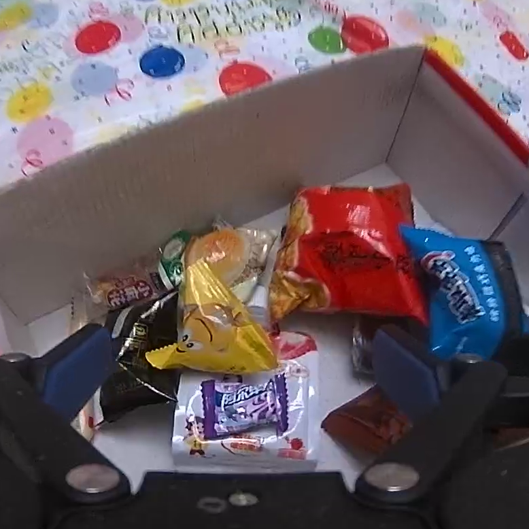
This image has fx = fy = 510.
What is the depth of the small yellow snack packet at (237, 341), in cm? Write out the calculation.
Real size ≈ 4.9 cm
Endpoints: (179, 313), (277, 360)
Apparent size = √((277 − 179)² + (360 − 313)²) = 109 px
Distance = focal length × real size / apparent size = 510 × 4.9 / 109 = 22.9 cm
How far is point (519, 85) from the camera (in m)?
0.43
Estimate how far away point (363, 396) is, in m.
0.25
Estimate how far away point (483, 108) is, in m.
0.25
